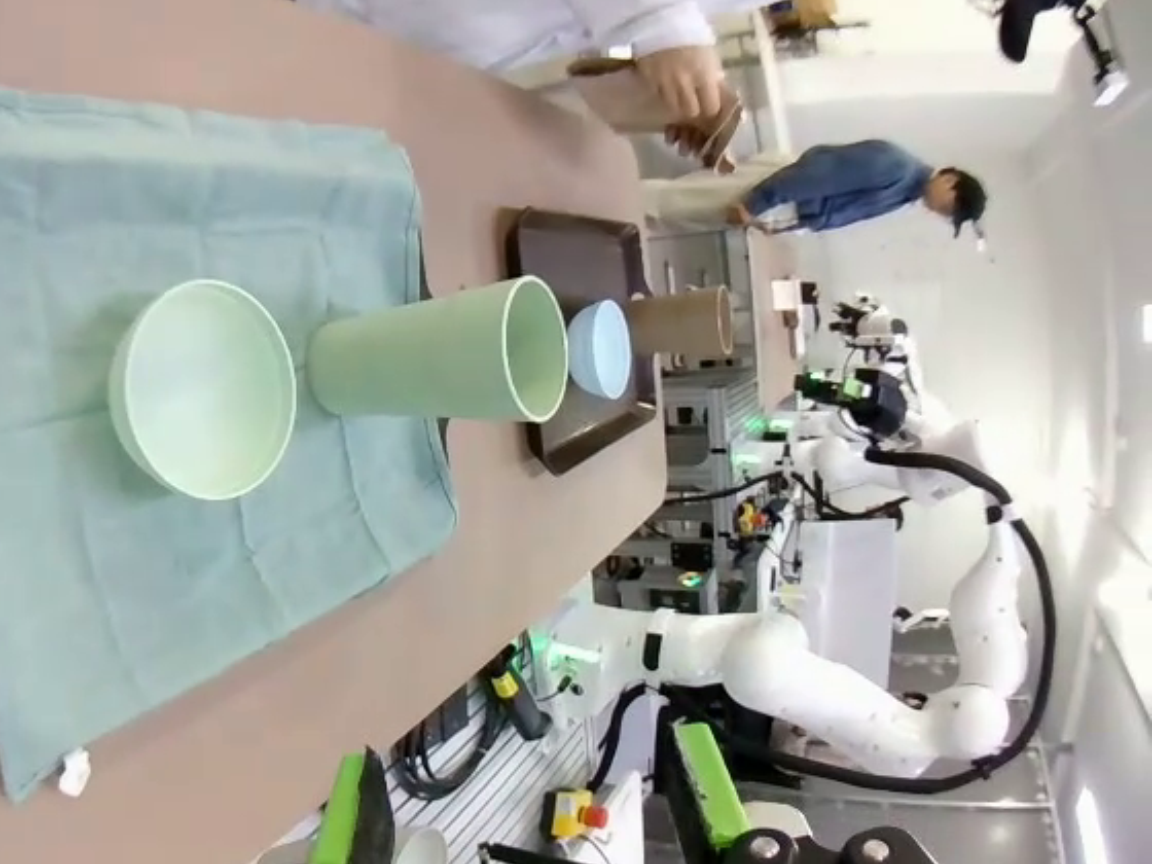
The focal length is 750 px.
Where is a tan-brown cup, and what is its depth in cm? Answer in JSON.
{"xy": [679, 321], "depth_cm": 88.8}
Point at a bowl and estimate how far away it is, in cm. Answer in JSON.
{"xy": [202, 381], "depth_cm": 41.3}
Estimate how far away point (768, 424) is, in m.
2.67
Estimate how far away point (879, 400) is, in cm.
98.6
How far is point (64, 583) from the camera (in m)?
0.34
